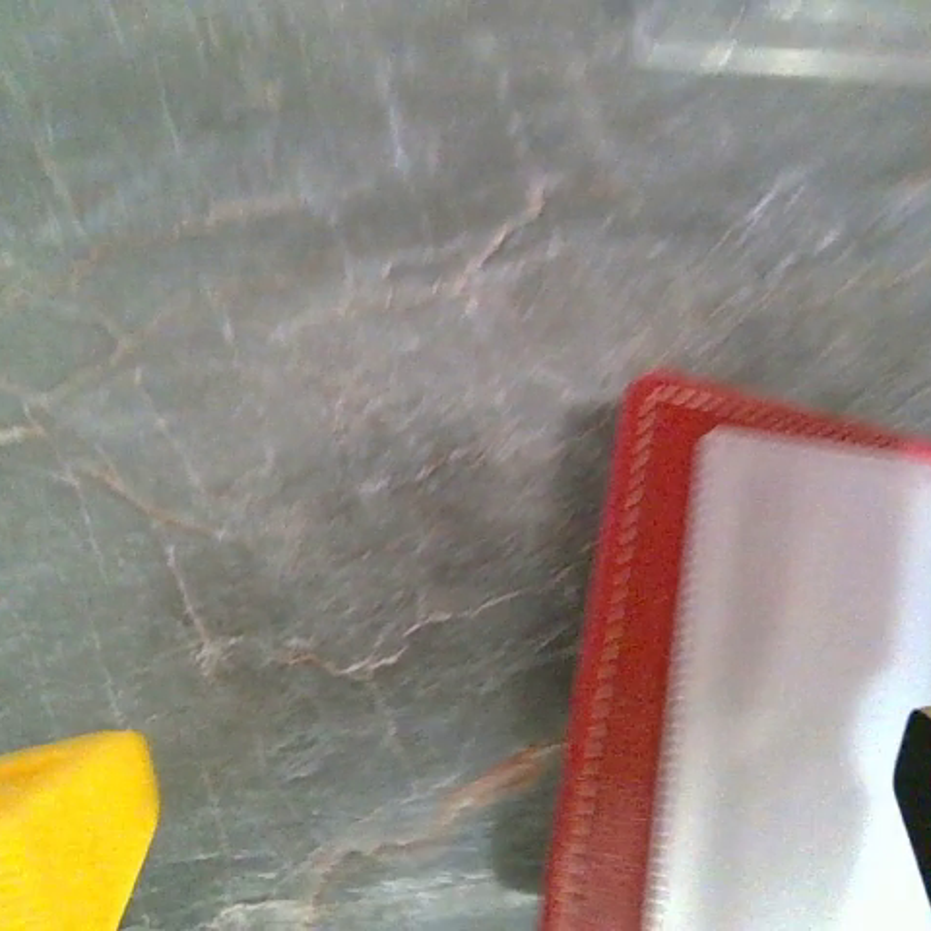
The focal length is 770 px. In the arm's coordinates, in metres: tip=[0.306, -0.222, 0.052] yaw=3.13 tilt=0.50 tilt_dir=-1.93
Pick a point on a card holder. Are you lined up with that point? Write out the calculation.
Card holder: pixel (617, 642)
Spot straight below the gripper: (480, 667)
Gap right in the image ≈ 0.019 m
Gap up in the image ≈ 0.008 m
Image right, in the arm's axes = (cos(yaw), sin(yaw)) = (cos(3.13), sin(3.13)) = (-1.000, 0.012)
Image up, in the arm's axes = (-sin(yaw), cos(yaw)) = (-0.012, -1.000)
Move = gap right × image right + gap up × image up = 0.019 × (-1.000, 0.012) + 0.008 × (-0.012, -1.000) = (-0.019, -0.008) m
New position = tip + move = (0.306, -0.222) + (-0.019, -0.008) = (0.287, -0.230) m
Distance to move = √((-0.019)² + (-0.008)²) = 0.021 m
Lined up (within 0.02 m)? 0.021 ≥ 0.02, so no
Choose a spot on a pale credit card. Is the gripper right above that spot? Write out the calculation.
Pale credit card: pixel (813, 662)
Spot straight below the gripper: (480, 667)
Gap right in the image ≈ 0.055 m
Gap up in the image ≈ 0.002 m
Image right, in the arm's axes = (cos(yaw), sin(yaw)) = (cos(3.13), sin(3.13)) = (-1.000, 0.012)
Image up, in the arm's axes = (-sin(yaw), cos(yaw)) = (-0.012, -1.000)
Move = gap right × image right + gap up × image up = 0.055 × (-1.000, 0.012) + 0.002 × (-0.012, -1.000) = (-0.055, -0.001) m
New position = tip + move = (0.306, -0.222) + (-0.055, -0.001) = (0.251, -0.223) m
Distance to move = √((-0.055)² + (-0.001)²) = 0.055 m
Lined up (within 0.02 m)? 0.055 ≥ 0.02, so no
